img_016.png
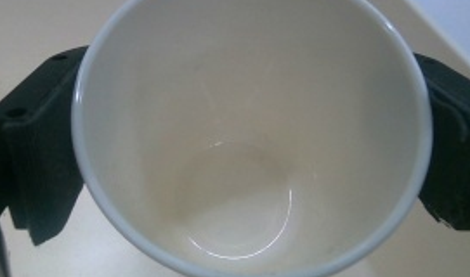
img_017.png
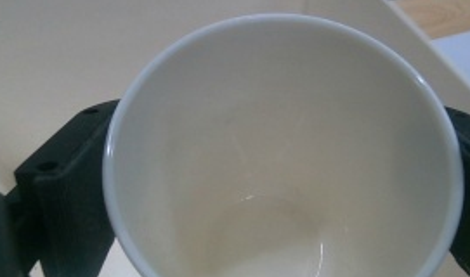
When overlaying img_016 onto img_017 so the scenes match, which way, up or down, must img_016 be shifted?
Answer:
down
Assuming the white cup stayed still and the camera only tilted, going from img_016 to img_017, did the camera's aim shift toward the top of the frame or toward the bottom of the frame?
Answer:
toward the top of the frame
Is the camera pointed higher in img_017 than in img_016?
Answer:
yes
